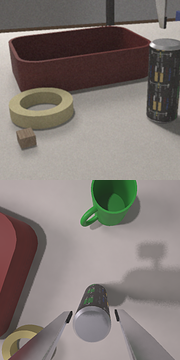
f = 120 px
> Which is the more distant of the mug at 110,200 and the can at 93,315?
the mug
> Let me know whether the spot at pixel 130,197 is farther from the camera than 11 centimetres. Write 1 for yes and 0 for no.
1
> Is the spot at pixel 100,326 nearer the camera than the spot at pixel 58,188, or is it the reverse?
the spot at pixel 100,326
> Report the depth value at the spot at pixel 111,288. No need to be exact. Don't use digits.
twenty-nine centimetres
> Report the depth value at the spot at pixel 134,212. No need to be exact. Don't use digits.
twenty-six centimetres
